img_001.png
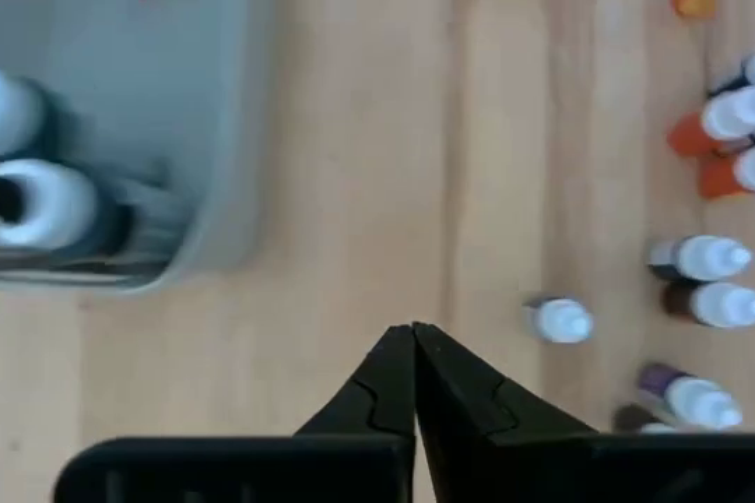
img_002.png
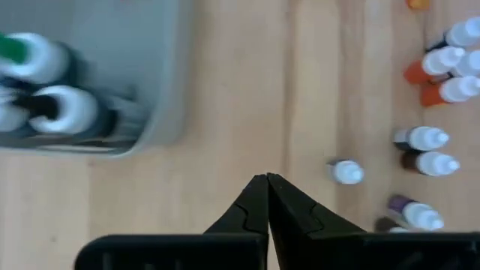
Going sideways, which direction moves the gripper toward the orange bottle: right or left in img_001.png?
right
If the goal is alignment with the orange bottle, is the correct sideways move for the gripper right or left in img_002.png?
right
